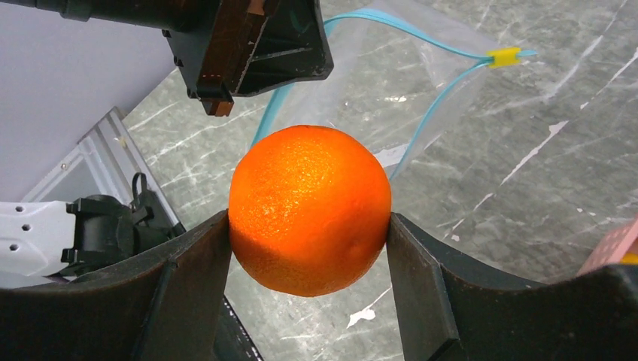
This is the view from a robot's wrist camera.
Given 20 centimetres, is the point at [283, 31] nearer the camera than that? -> yes
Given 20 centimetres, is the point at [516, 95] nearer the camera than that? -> no
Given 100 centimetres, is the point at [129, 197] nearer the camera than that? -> yes
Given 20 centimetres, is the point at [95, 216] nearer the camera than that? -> no
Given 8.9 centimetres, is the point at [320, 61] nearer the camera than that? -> no
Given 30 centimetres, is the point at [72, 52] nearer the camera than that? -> no
